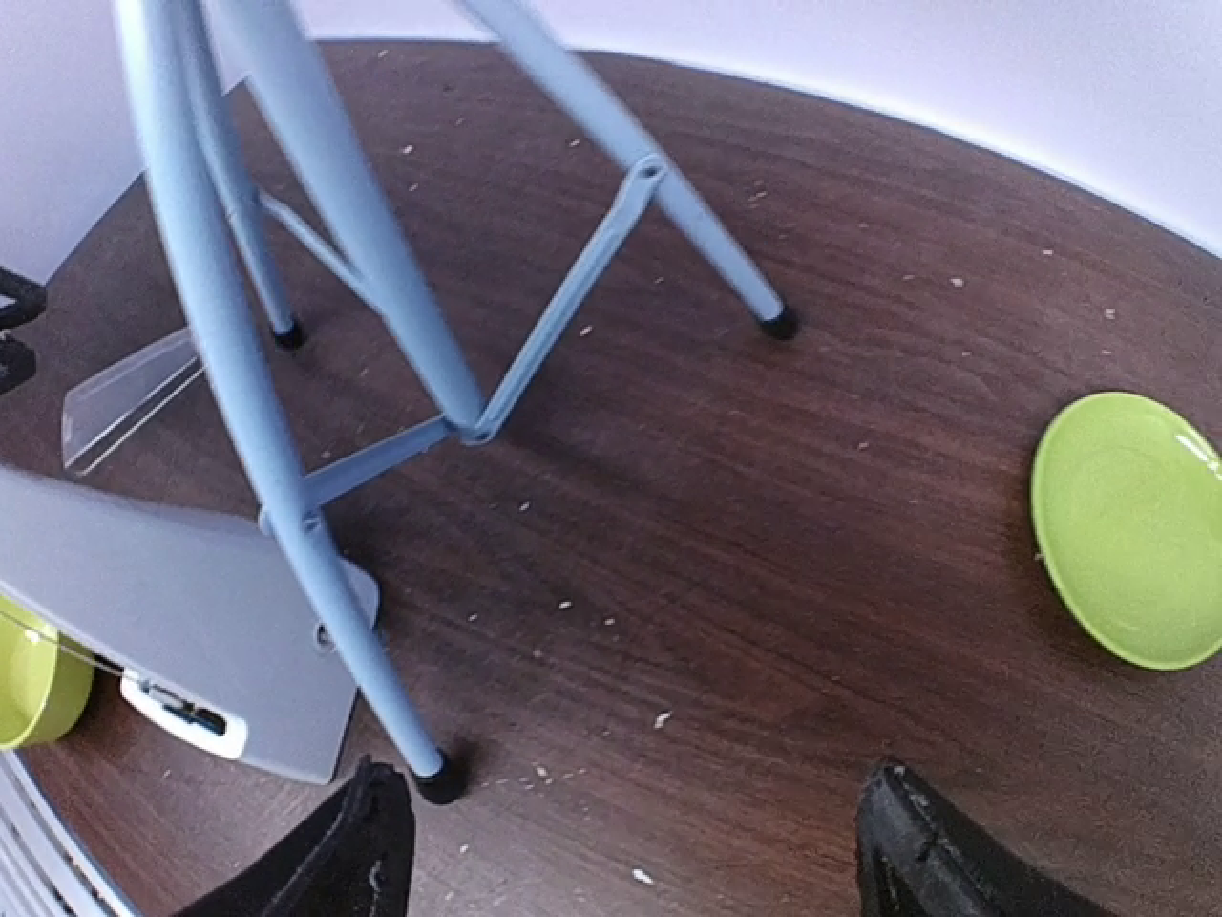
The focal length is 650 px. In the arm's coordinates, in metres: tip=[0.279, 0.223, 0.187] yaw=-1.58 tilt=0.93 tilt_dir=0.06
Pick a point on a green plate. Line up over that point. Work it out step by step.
Green plate: pixel (1131, 528)
Spot straight below the gripper: (672, 793)
Error right in the image ≈ 0.245 m
Error up in the image ≈ 0.095 m
Image right, in the arm's axes = (cos(yaw), sin(yaw)) = (cos(-1.58), sin(-1.58)) = (-0.009, -1.000)
Image up, in the arm's axes = (-sin(yaw), cos(yaw)) = (1.000, -0.009)
Move = error right × image right + error up × image up = 0.245 × (-0.009, -1.000) + 0.095 × (1.000, -0.009) = (0.093, -0.246) m
Goal = tip + move = (0.279, 0.223) + (0.093, -0.246) = (0.372, -0.023) m
Length of the move = √(0.093² + (-0.246)²) = 0.263 m
Already lined up (within 0.02 m)? 0.263 ≥ 0.02, so no
